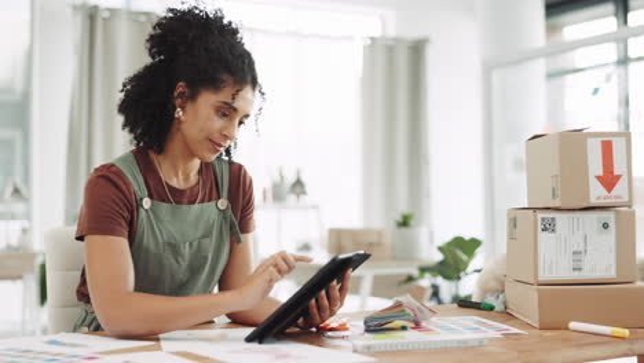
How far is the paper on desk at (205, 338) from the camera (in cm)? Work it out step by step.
Opposite edges: (158, 336), (251, 330)
Real size ~ 16.0 cm
Apparent size = sqrt((251 - 158)**2 + (336 - 330)**2) = 93 px
Focal length ~ 670 px
Distance from the camera = focal length * real size / apparent size = 670 * 16.0 / 93 = 115.3 cm
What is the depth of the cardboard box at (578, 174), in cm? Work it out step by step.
Opposite edges: (526, 169), (632, 169)
Real size ~ 19.7 cm
Apparent size = 632 - 526 = 106 px
Distance from the camera = focal length * real size / apparent size = 670 * 19.7 / 106 = 124.5 cm
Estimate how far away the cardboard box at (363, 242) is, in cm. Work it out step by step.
Opposite edges: (328, 243), (389, 244)
Real size ~ 36.5 cm
Apparent size = sqrt((389 - 328)**2 + (244 - 243)**2) = 61 px
Distance from the camera = focal length * real size / apparent size = 670 * 36.5 / 61 = 400.9 cm
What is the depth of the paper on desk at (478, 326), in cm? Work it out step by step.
Opposite edges: (430, 319), (526, 332)
Real size ~ 17.6 cm
Apparent size = sqrt((526 - 430)**2 + (332 - 319)**2) = 97 px
Distance from the camera = focal length * real size / apparent size = 670 * 17.6 / 97 = 121.6 cm
